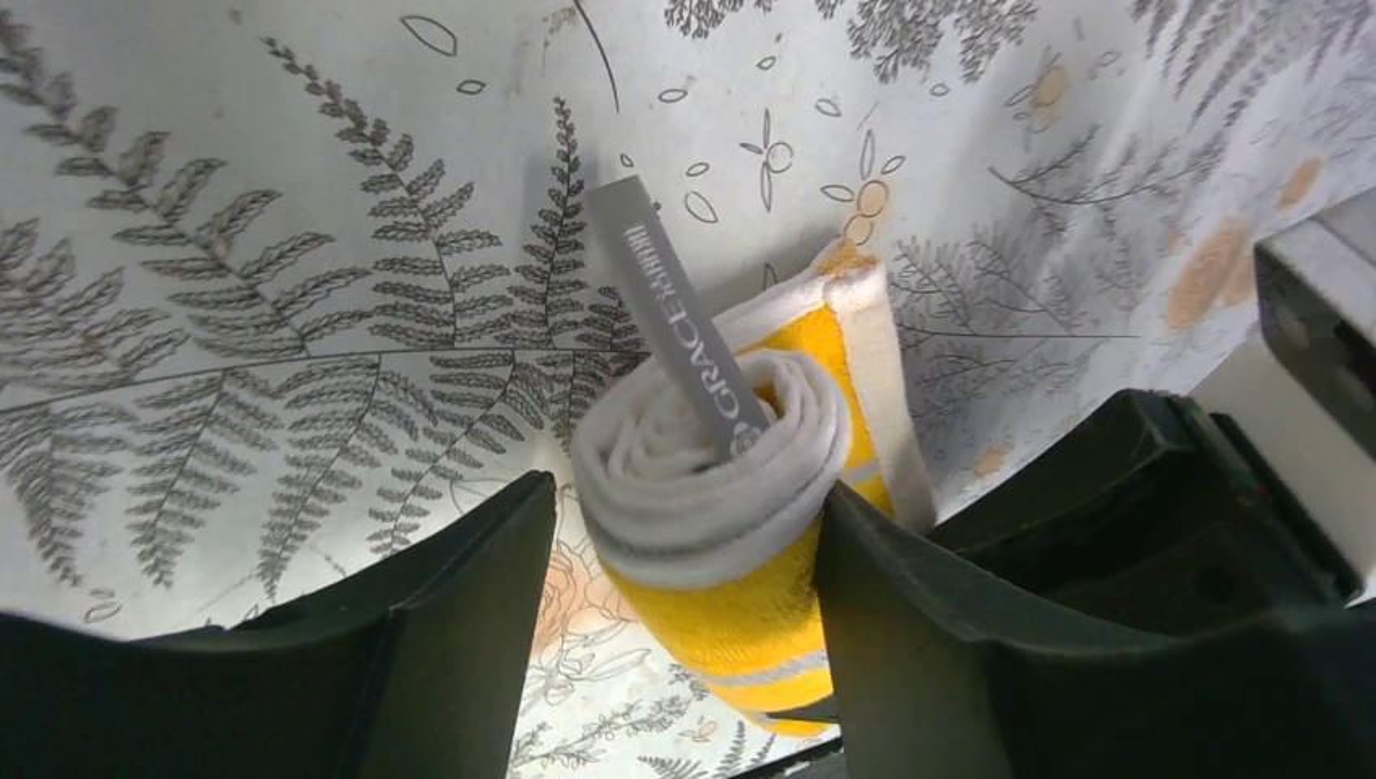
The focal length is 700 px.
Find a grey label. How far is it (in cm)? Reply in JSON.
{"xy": [675, 325], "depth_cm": 12.3}
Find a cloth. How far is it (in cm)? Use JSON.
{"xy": [705, 526], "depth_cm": 12.1}
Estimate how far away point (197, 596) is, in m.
0.131
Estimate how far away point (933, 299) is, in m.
0.198
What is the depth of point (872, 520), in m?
0.113
